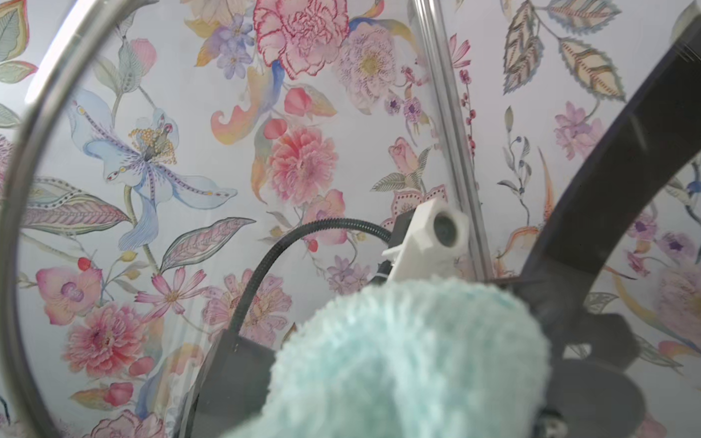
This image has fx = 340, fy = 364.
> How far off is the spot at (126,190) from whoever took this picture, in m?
It's roughly 0.502 meters from the lens.
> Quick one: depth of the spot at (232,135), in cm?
Depth: 53.9 centimeters.
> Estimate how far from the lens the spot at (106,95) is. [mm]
It's 472 millimeters away.
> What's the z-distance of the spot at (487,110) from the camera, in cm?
57.1 centimeters.
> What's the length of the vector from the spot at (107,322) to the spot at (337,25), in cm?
They're about 58.4 centimeters apart.
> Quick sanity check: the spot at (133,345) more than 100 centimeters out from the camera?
No.
